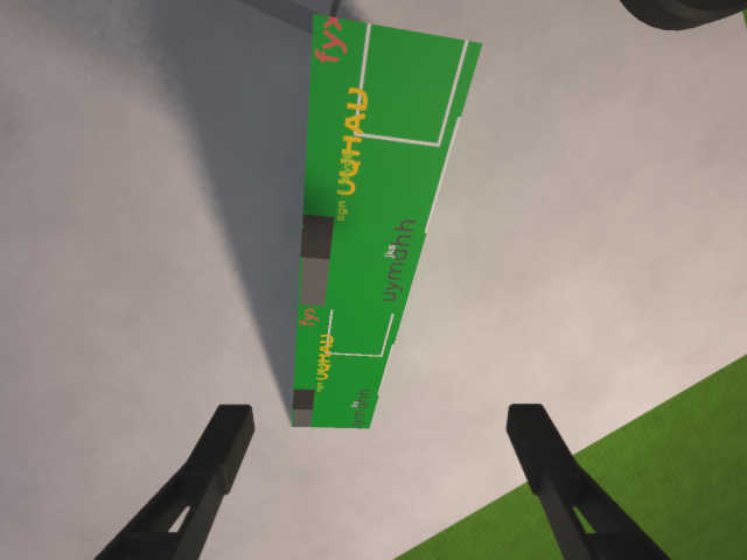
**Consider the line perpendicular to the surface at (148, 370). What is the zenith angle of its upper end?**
0 degrees.

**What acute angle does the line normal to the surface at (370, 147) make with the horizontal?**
66 degrees.

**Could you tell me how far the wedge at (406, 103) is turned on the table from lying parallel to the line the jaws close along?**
83 degrees.

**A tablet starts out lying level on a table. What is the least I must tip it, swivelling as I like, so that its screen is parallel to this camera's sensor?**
19 degrees.

